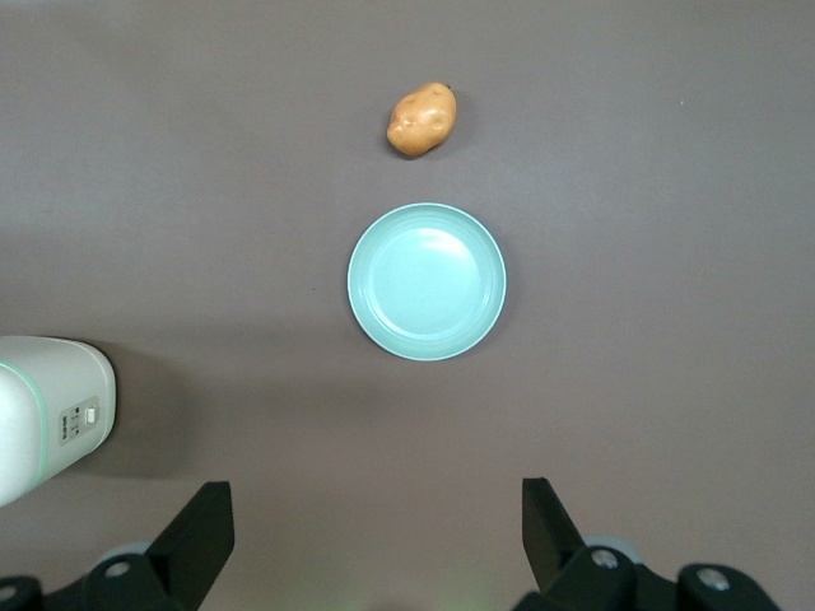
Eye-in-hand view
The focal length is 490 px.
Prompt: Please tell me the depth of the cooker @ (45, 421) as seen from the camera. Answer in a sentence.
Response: The camera sees the cooker @ (45, 421) at a depth of 20.7 inches.

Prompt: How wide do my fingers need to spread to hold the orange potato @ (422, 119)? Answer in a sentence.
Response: The breadth of the orange potato @ (422, 119) is about 3.5 inches.

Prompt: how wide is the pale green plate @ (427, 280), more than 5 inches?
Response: yes

